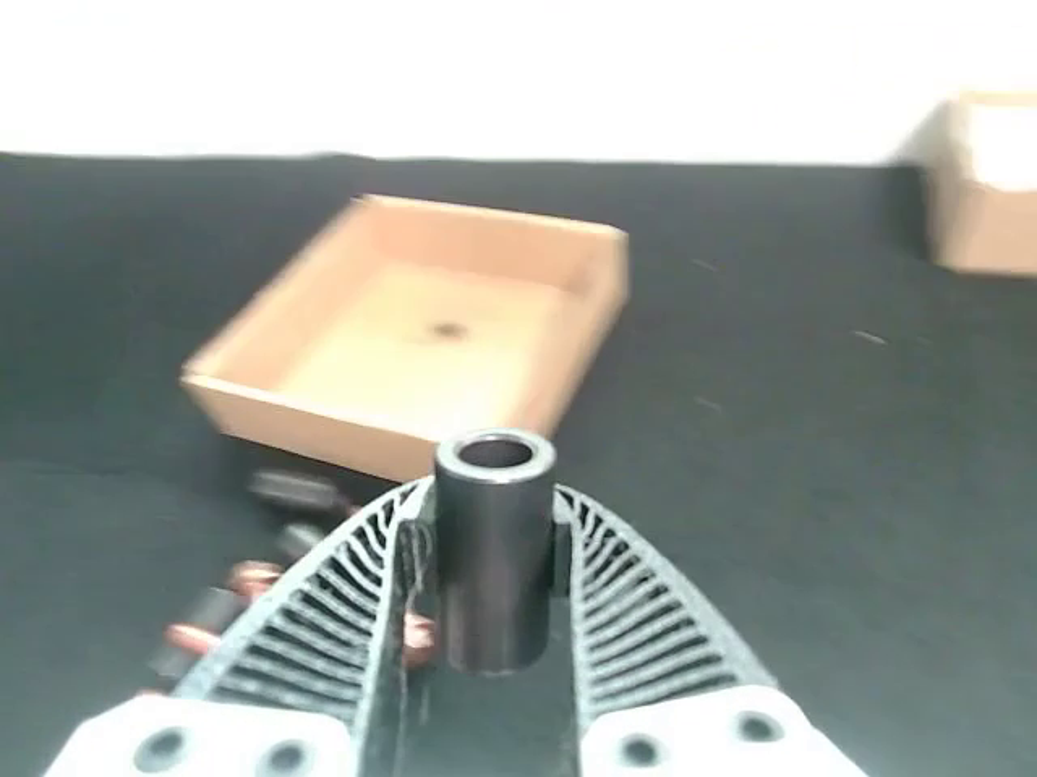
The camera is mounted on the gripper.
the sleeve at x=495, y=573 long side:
4.2 cm
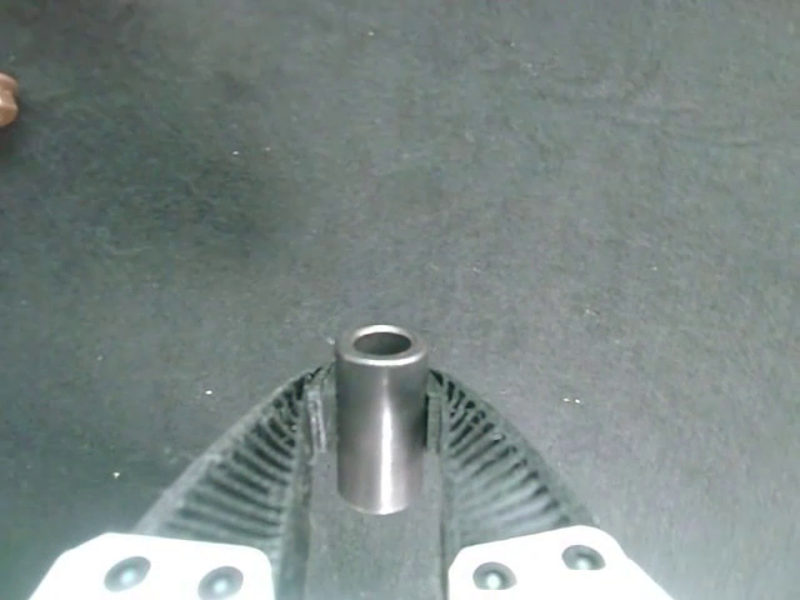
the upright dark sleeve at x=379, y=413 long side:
4.3 cm
